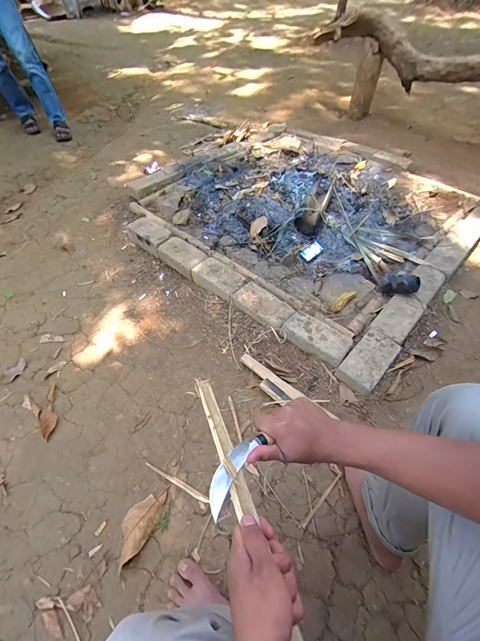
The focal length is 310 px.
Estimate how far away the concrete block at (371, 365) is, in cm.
92.8
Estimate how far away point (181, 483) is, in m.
0.785
